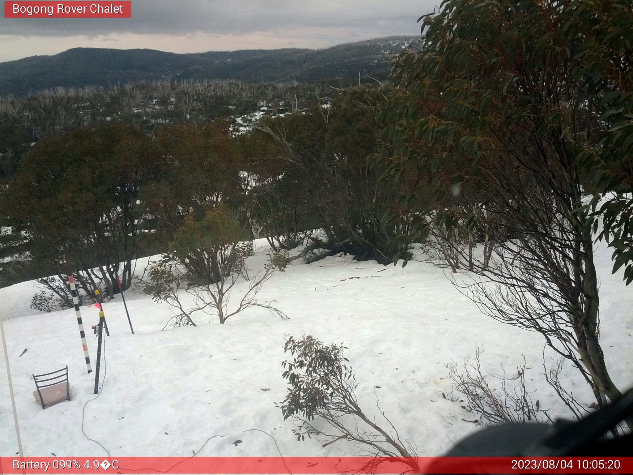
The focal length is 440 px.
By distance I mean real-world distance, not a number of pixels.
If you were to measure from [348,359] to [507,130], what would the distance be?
3.15 m

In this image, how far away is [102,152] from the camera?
11977 millimetres

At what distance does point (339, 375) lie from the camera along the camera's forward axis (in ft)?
12.3

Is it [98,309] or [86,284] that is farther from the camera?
[86,284]

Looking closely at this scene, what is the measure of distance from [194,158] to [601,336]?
10.0 meters

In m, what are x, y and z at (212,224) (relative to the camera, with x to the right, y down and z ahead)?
(-1.70, -0.20, 7.22)

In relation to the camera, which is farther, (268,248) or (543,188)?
(268,248)

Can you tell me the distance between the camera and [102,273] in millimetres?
12375

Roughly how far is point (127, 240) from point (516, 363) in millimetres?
11357

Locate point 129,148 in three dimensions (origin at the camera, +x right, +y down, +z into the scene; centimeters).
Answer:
(-504, -239, 1195)

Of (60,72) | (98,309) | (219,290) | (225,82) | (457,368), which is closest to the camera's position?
(457,368)

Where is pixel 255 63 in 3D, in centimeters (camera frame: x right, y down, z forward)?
(-400, -1138, 2911)

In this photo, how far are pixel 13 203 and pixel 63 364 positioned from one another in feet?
26.6

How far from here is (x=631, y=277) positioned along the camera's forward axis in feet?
6.54

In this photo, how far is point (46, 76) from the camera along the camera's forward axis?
9.79 m

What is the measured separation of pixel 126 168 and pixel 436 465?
12658 millimetres

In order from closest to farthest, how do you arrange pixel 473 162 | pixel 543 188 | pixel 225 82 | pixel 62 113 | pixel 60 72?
1. pixel 473 162
2. pixel 543 188
3. pixel 60 72
4. pixel 62 113
5. pixel 225 82

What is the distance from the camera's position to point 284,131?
504 inches

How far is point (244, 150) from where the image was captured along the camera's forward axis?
13.2 m

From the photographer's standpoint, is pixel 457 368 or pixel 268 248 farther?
pixel 268 248

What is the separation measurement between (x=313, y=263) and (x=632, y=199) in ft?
36.6

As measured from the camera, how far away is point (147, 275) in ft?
46.1

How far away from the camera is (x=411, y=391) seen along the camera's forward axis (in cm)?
405
